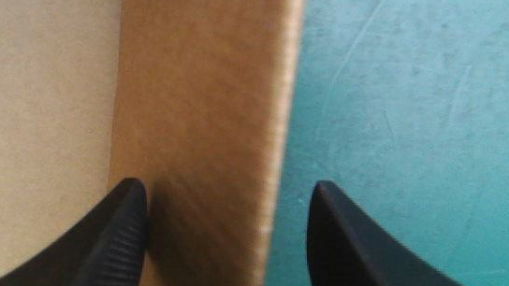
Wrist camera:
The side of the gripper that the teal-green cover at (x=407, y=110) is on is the right.
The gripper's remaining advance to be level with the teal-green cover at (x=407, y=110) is 6.3 cm.
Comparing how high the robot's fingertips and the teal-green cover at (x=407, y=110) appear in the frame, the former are lower.
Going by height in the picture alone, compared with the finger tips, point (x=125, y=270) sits lower.
